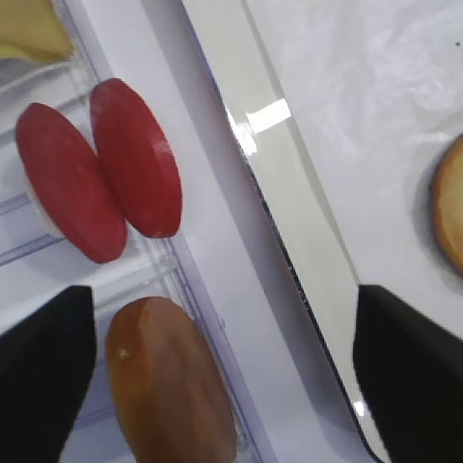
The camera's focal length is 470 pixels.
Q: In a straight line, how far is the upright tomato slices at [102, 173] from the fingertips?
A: 166 mm, roughly.
